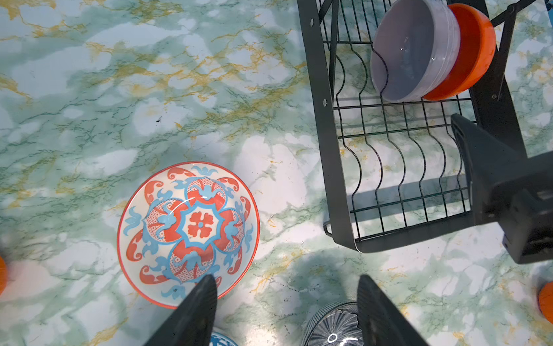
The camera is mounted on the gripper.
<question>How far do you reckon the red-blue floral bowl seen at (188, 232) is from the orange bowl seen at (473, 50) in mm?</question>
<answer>The distance is about 387 mm.</answer>
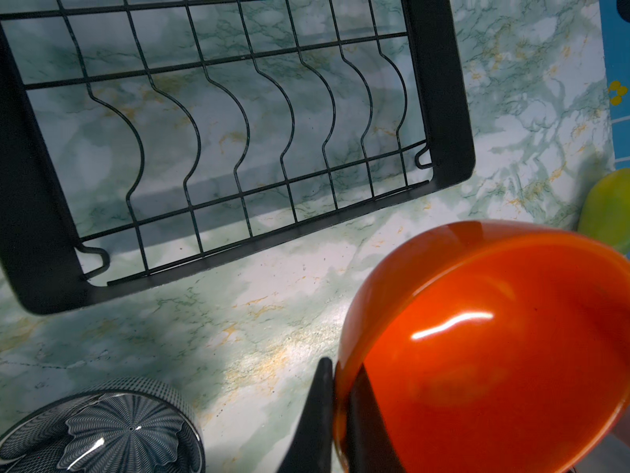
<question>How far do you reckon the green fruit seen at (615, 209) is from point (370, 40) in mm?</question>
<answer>The distance is about 348 mm.</answer>
